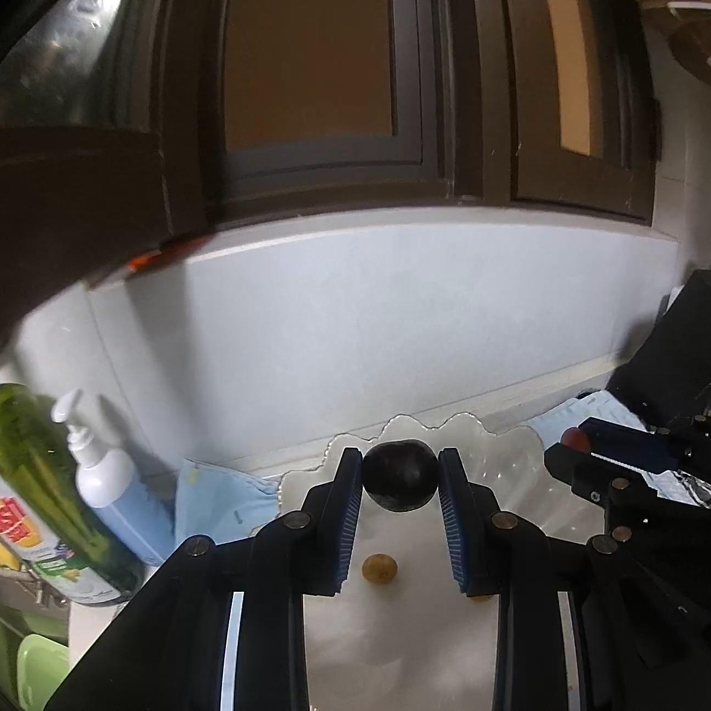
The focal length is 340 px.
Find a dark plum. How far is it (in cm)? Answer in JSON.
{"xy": [400, 475], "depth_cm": 10.6}
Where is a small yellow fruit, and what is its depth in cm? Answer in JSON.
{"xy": [379, 567], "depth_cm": 22.8}
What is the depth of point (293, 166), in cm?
30.6
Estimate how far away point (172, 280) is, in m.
0.19
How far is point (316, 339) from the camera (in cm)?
26.0
